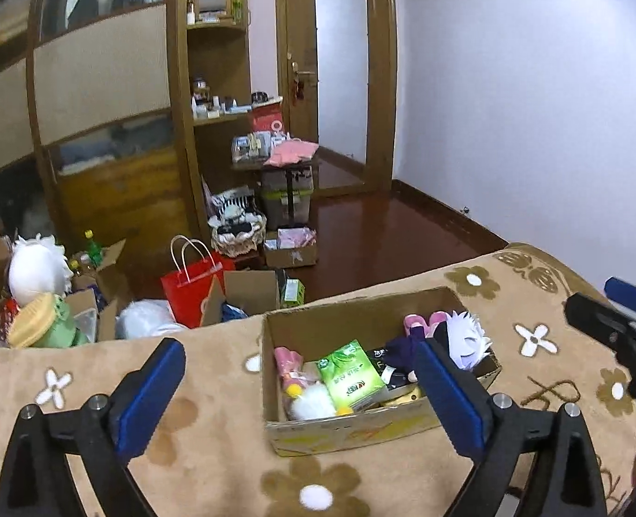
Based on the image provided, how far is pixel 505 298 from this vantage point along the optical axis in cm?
47.4

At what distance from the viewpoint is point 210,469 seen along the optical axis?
0.805 ft

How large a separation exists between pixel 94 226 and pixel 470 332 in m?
1.492

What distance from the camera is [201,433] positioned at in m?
0.284

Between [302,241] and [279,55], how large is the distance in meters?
1.208

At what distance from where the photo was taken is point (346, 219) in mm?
1889

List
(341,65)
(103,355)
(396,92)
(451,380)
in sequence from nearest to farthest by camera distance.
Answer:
(451,380) < (103,355) < (341,65) < (396,92)

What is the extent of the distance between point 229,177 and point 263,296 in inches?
32.35

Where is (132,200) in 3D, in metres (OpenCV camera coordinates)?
(-0.855, -0.272, 1.112)

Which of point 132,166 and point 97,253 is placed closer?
point 97,253

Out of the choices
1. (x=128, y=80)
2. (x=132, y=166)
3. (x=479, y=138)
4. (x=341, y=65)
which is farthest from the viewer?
(x=341, y=65)

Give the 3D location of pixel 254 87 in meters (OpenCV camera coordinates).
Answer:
(-0.372, -1.055, 1.503)

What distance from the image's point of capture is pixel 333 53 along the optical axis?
159.6 cm

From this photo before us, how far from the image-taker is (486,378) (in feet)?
0.766

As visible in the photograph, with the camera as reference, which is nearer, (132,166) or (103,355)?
(103,355)

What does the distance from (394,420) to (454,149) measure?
1.827m

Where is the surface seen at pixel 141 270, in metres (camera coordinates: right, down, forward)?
(-0.905, 0.060, 1.272)

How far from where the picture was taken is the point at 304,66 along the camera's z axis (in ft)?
5.100

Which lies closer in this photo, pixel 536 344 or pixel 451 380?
pixel 451 380

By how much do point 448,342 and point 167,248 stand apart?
1362 mm

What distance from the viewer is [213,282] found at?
0.809 meters

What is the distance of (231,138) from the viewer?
1310 mm

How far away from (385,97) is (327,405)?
217.4cm
